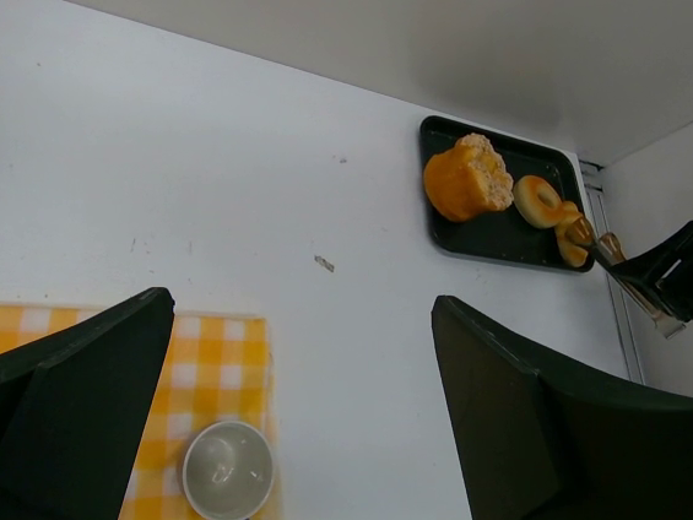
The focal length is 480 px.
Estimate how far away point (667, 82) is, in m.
0.77
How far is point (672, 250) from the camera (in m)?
0.60
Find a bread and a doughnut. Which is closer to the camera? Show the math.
Bread: pixel (467, 180), depth ≈ 68.2 cm
Doughnut: pixel (537, 202), depth ≈ 81.6 cm
Depths: 68.2 < 81.6
Answer: bread
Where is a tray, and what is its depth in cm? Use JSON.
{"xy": [494, 236], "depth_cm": 78.7}
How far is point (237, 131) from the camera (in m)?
0.66
